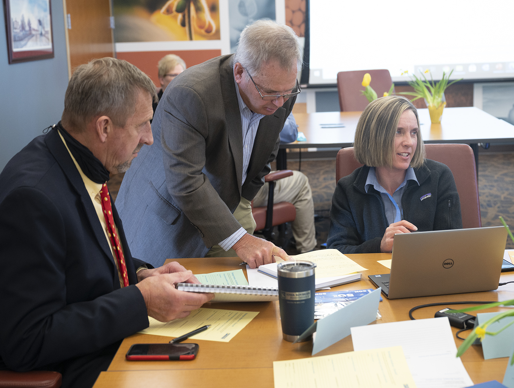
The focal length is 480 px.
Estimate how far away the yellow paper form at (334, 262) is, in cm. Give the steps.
Edge pixels: (293, 256), (366, 269)
True size: about 22.3 cm
Size in pixels = sqrt((366 - 293)^2 + (269 - 256)^2) = 74 px
Depth = focal length * true size / size in pixels = 480 * 22.3 / 74 = 144.6 cm
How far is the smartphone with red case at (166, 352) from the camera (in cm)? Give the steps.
Edge pixels: (127, 351), (197, 351)
True size: about 14.2 cm
Size in pixels = 197 - 127 = 70 px
Depth = focal length * true size / size in pixels = 480 * 14.2 / 70 = 97.4 cm
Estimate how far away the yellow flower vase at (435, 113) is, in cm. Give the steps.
Edge pixels: (445, 102), (431, 123)
True size: about 18.4 cm
Size in pixels = sqrt((445 - 431)^2 + (123 - 102)^2) = 25 px
Depth = focal length * true size / size in pixels = 480 * 18.4 / 25 = 353.3 cm
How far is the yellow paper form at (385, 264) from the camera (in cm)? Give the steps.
Edge pixels: (376, 261), (390, 268)
True size: about 4.7 cm
Size in pixels = sqrt((390 - 376)^2 + (268 - 261)^2) = 16 px
Depth = focal length * true size / size in pixels = 480 * 4.7 / 16 = 141.0 cm
